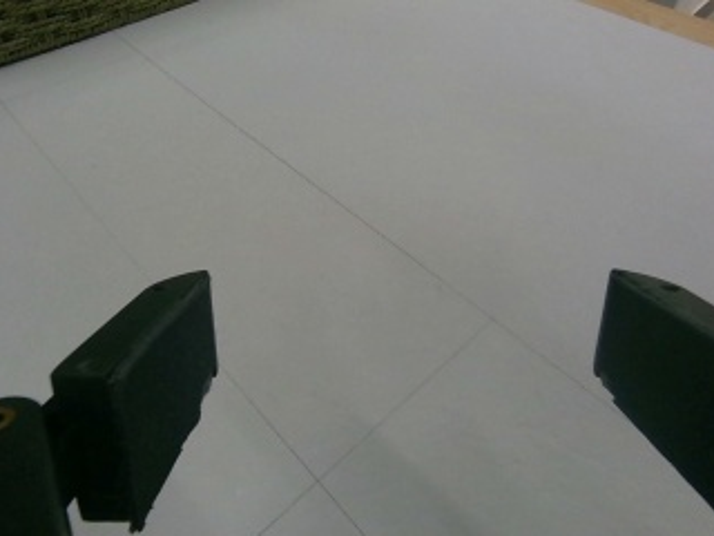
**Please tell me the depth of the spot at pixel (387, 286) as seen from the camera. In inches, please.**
8.3 inches.

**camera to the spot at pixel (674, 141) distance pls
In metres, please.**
0.274 metres.

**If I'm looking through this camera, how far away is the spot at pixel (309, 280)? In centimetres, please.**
21.3 centimetres.

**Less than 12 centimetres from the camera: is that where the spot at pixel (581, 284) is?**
No.

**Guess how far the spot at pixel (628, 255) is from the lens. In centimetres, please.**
22.1 centimetres.

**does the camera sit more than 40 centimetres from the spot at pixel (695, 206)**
No.

